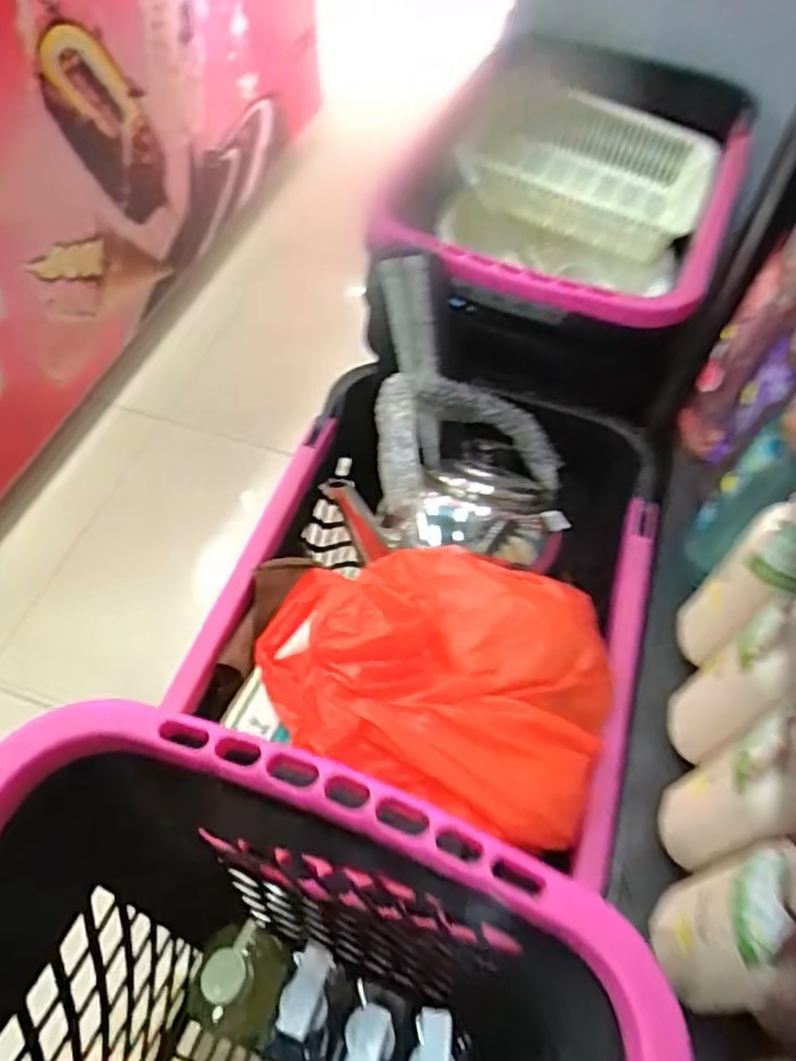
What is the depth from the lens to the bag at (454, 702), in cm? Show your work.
Edges: (273, 613), (598, 761)
Physical span across the view ≈ 29.4 cm
Span in pixels = √((598 - 273)² + (761 - 613)²) = 357 px
Focal length ≈ 720 px
Distance from the camera = focal length · physical span / span in pixels = 720 · 29.4 / 357 = 59.3 cm
